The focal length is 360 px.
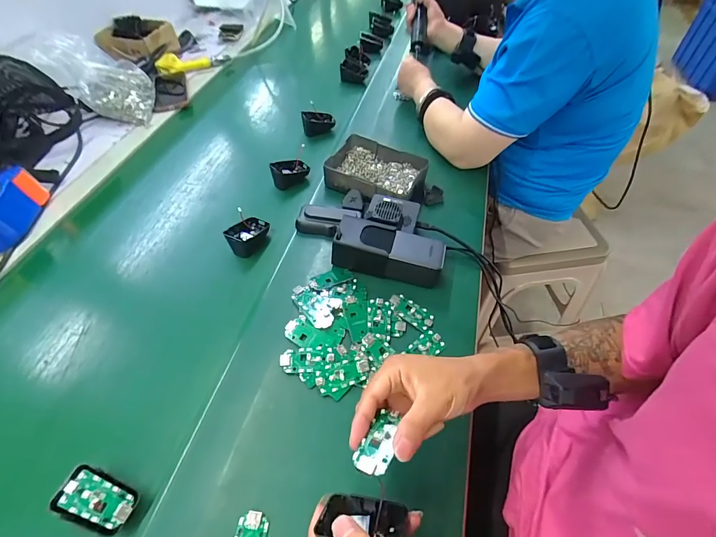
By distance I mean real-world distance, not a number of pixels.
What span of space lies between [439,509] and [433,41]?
98.1cm

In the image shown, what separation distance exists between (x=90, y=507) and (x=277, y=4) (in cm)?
129.5

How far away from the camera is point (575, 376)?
354 millimetres

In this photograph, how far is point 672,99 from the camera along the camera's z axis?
49.69 inches

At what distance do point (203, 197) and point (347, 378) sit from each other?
16.93 inches

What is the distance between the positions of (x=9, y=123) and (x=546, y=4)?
3.407 ft

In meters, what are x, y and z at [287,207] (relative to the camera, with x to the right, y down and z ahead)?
(-0.123, -0.107, 0.639)

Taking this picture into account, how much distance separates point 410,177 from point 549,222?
1.221 ft

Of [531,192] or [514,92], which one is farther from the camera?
[531,192]

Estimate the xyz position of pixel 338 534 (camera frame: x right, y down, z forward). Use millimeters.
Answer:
(-14, 193, 265)

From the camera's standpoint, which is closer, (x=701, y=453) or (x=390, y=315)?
(x=701, y=453)

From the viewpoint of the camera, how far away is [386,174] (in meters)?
0.664

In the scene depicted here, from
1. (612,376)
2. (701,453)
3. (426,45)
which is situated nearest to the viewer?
(701,453)

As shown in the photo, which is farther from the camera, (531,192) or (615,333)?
(531,192)

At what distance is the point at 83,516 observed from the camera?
0.343 m

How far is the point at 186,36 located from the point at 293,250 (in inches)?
33.30

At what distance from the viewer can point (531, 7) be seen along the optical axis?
57.9 centimetres

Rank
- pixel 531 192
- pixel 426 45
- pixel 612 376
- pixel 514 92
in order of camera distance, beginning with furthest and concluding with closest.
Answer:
pixel 426 45 > pixel 531 192 > pixel 514 92 > pixel 612 376

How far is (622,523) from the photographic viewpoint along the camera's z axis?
0.293 m

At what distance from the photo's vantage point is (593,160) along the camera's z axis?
0.694 m

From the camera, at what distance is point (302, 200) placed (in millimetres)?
645

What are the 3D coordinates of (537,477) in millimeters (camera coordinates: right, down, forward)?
(215, 251, 438)

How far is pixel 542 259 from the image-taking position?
0.889 meters
